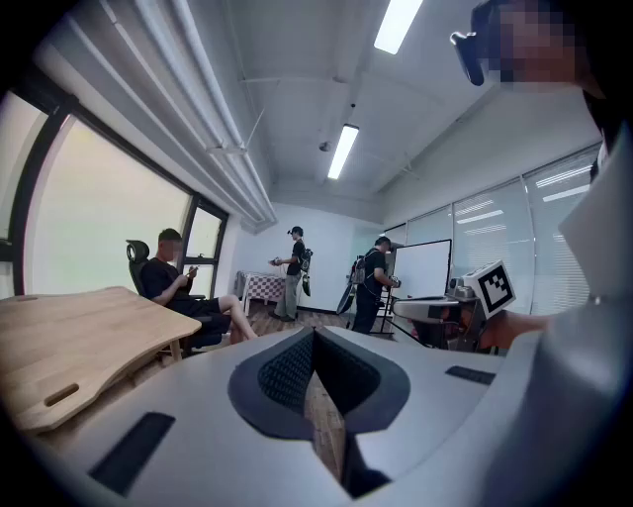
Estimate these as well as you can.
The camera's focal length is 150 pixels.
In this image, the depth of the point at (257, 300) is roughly 134 inches.
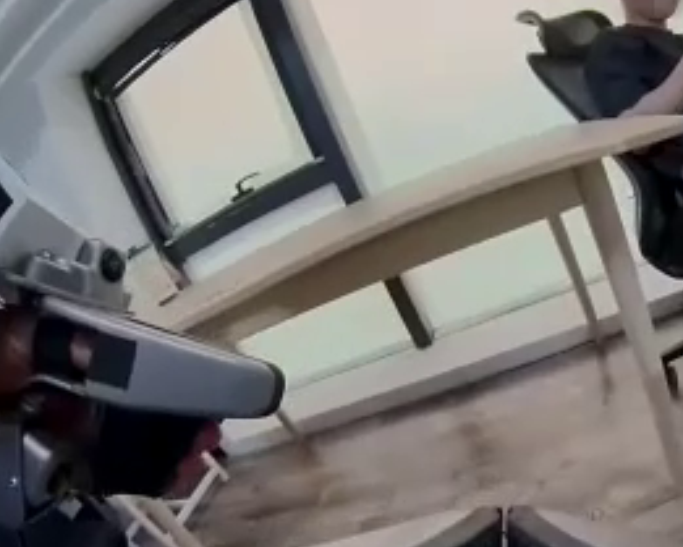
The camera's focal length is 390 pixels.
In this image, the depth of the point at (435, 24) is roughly 50 inches.
